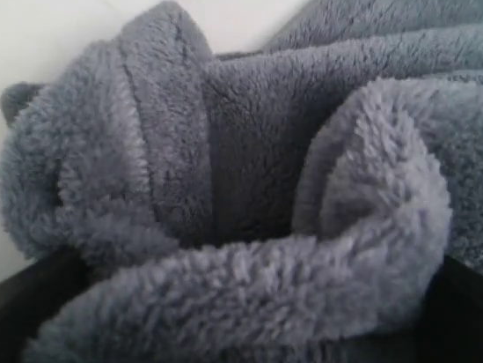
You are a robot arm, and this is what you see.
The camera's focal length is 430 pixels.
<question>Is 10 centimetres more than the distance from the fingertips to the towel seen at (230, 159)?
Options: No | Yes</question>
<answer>Yes</answer>
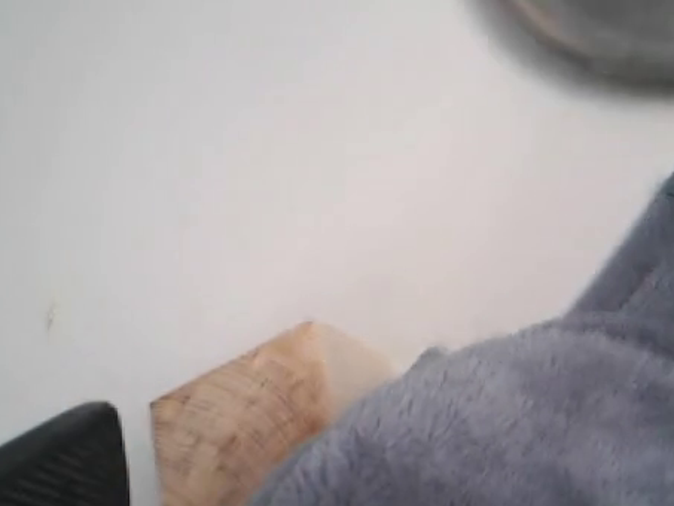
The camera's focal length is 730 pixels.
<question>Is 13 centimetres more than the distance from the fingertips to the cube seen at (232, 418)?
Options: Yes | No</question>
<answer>No</answer>
